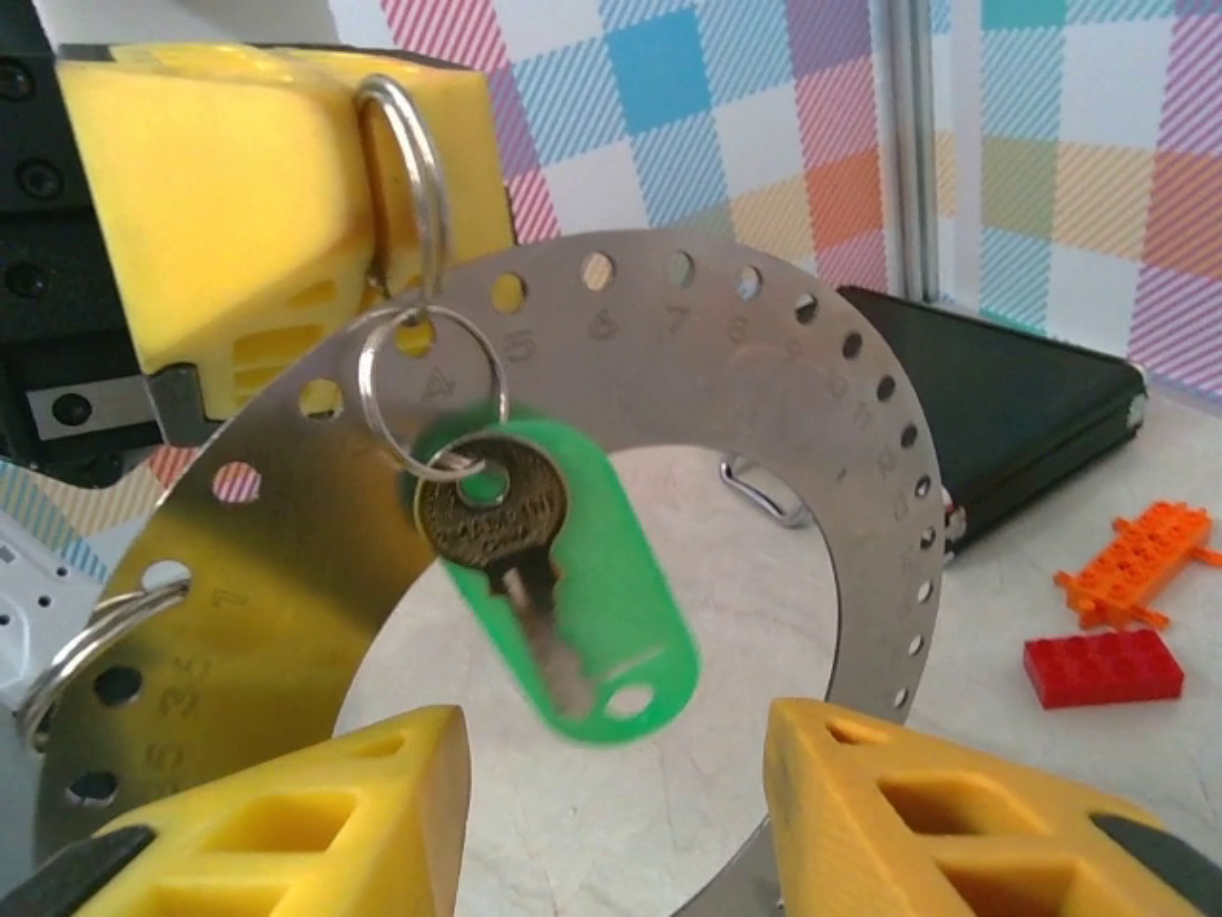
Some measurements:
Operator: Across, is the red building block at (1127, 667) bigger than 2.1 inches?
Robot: Nope
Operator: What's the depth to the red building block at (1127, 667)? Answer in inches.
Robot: 14.9
